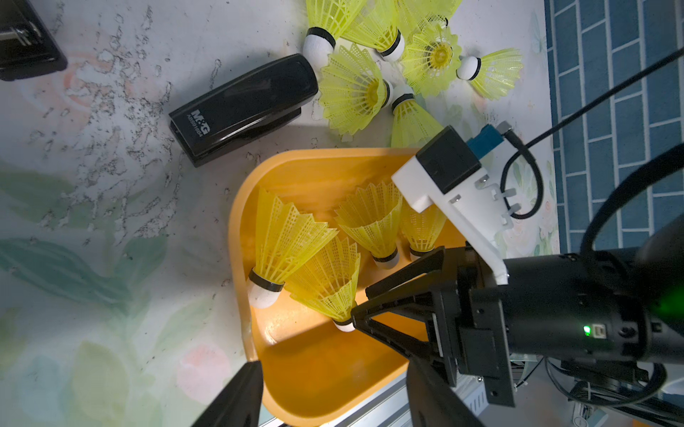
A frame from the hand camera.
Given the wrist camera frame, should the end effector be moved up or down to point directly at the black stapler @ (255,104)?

Up.

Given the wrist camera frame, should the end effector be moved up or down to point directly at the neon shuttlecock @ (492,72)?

Up.

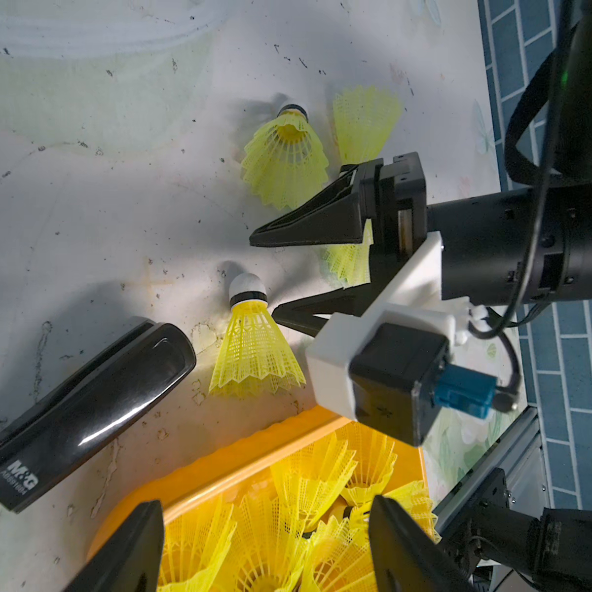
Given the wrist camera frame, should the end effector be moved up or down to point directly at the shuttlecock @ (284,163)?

Up.

